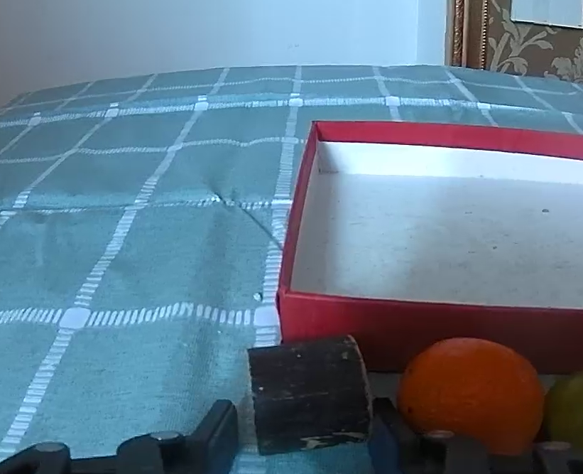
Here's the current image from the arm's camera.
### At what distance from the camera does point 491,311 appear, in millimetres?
163

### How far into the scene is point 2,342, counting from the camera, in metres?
0.207

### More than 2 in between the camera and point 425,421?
yes

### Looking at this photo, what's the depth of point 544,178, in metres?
0.325

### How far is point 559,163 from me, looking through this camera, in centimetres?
32.1

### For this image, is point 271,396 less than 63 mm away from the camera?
no

